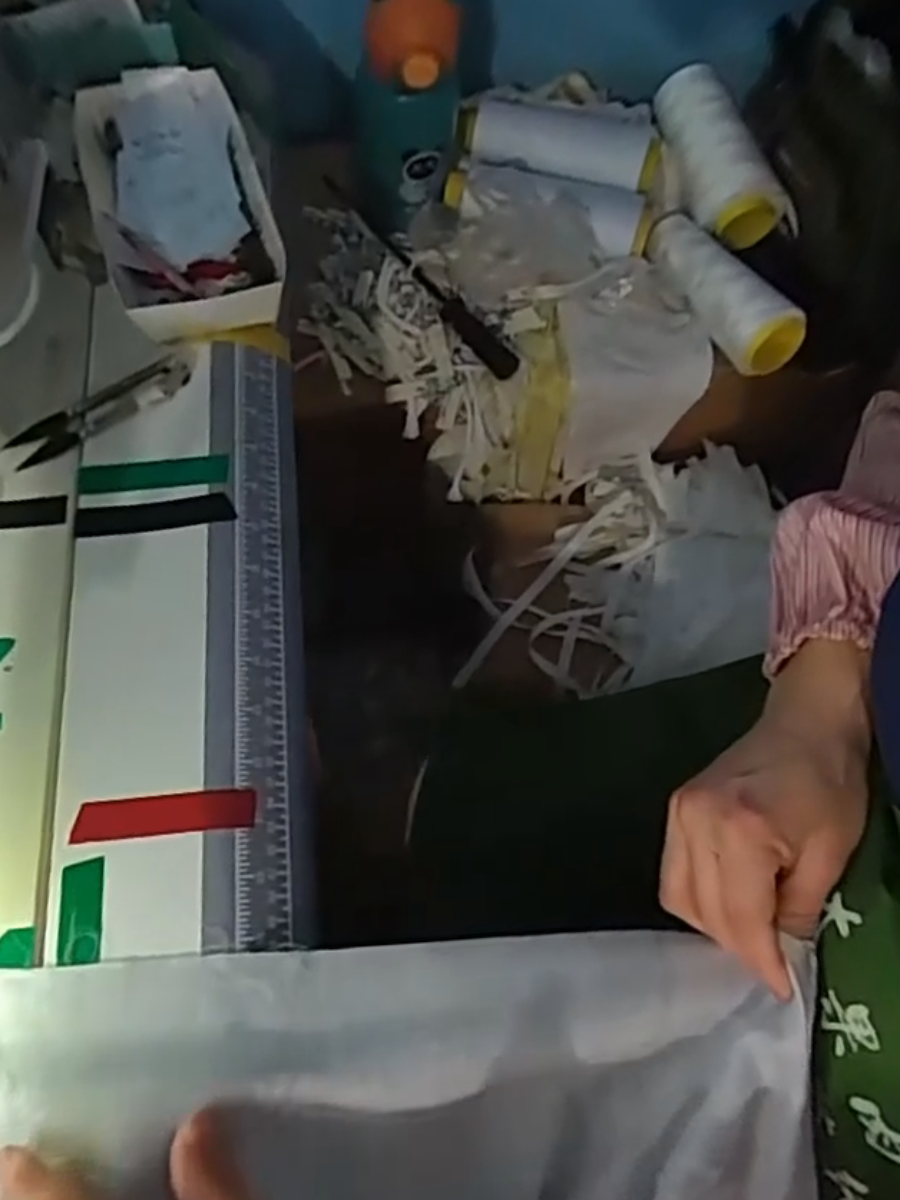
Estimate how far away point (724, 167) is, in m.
0.78
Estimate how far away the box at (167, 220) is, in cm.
53.1
